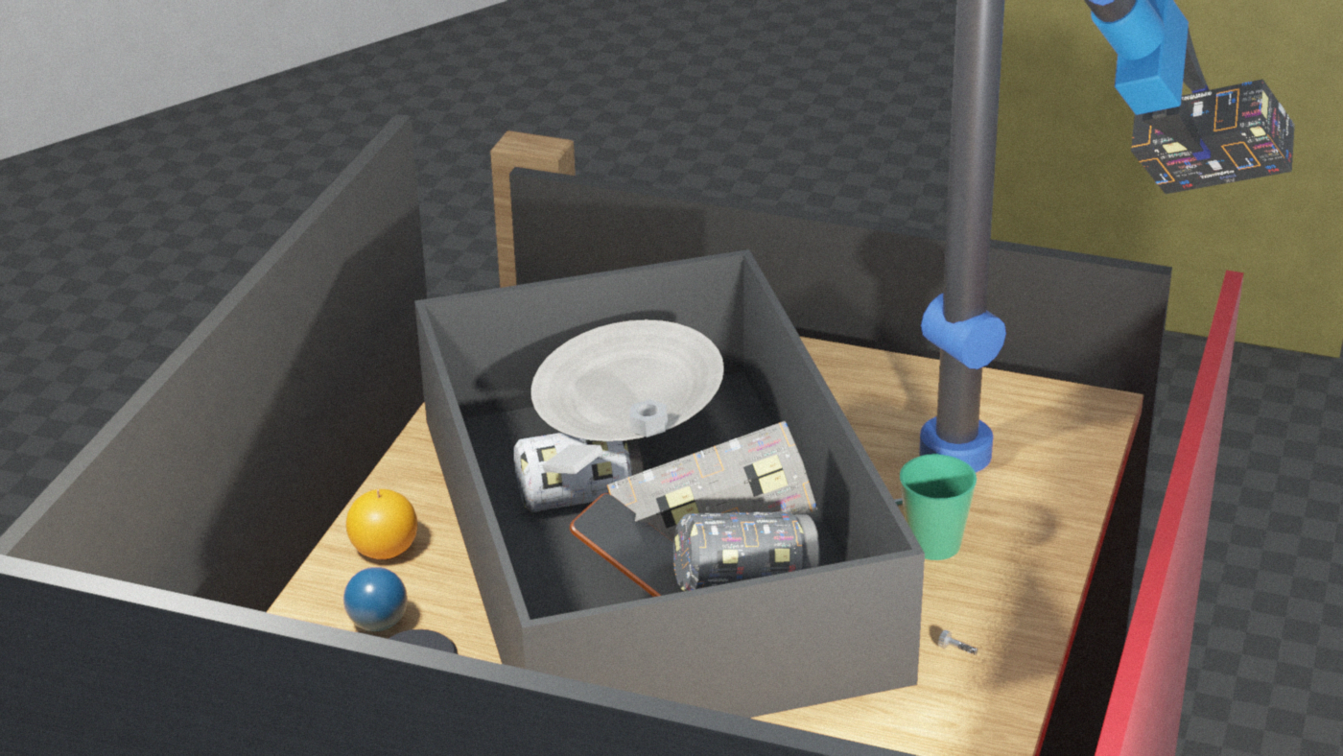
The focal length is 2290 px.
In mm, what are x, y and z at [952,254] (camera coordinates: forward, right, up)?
(2479, 303, 133)

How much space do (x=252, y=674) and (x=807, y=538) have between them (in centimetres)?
70.1

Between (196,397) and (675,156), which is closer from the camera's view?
(196,397)

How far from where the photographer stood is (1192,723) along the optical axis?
3378 mm

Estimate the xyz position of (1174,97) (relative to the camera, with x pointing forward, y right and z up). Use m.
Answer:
(2.501, 0.549, 0.306)

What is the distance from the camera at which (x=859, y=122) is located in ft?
16.268

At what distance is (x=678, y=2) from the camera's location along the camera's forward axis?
17.978 feet

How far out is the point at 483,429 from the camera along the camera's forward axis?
8.882 feet

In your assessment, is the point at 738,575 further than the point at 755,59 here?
No

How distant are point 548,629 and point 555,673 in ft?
0.181

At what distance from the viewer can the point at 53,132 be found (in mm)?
4934

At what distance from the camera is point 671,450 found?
266.5 centimetres

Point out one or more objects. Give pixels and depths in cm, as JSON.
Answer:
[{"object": "phone", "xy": [628, 544], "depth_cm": 234.6}, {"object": "jar", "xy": [742, 547], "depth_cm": 228.2}]

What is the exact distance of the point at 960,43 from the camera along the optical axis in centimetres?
233.9

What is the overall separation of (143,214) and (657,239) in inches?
81.44

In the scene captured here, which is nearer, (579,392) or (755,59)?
(579,392)

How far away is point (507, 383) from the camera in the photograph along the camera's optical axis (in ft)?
8.910

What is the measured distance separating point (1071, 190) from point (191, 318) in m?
1.662
